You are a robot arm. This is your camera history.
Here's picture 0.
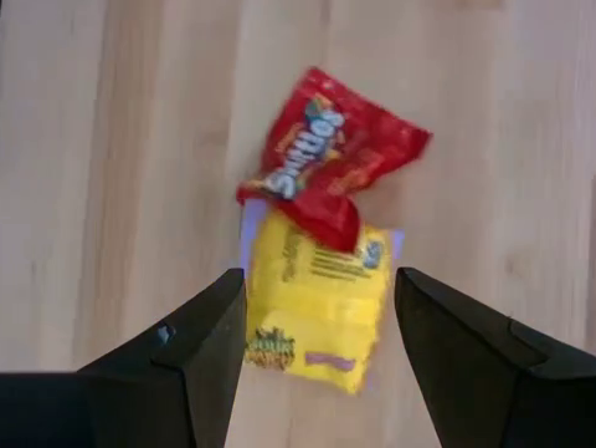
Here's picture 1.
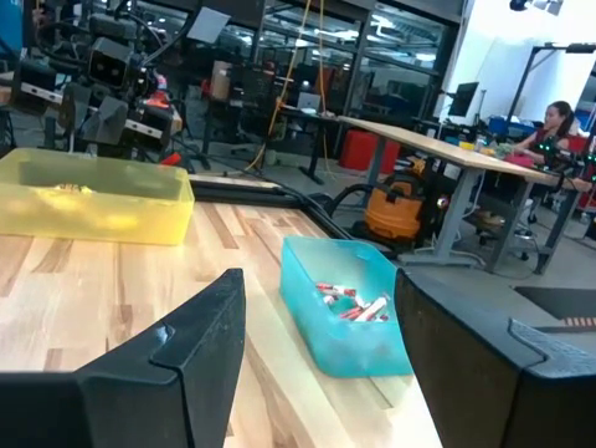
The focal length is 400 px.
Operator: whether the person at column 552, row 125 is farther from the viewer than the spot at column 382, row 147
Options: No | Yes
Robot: No
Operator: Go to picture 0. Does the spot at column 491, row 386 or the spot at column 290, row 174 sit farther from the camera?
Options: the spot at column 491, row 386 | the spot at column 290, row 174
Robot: the spot at column 290, row 174
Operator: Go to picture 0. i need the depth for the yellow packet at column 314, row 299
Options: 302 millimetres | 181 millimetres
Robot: 181 millimetres
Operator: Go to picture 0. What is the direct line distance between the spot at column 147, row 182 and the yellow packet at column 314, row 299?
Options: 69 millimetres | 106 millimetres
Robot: 106 millimetres
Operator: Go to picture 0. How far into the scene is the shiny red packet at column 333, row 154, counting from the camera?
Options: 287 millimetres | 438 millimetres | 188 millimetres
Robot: 188 millimetres
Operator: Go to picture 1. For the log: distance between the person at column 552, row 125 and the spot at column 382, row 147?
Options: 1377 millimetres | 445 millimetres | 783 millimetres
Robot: 1377 millimetres
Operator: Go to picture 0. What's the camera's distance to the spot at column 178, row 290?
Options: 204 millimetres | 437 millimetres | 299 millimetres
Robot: 204 millimetres
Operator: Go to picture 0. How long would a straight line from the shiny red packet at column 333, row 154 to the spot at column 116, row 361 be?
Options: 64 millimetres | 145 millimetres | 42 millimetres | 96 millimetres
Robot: 145 millimetres
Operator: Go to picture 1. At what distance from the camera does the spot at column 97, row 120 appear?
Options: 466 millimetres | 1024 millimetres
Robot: 466 millimetres
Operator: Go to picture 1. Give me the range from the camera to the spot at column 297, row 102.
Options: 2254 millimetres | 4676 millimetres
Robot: 4676 millimetres
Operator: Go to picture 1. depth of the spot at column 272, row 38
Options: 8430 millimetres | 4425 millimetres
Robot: 4425 millimetres
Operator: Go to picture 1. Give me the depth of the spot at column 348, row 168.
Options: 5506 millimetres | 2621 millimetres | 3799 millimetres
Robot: 5506 millimetres
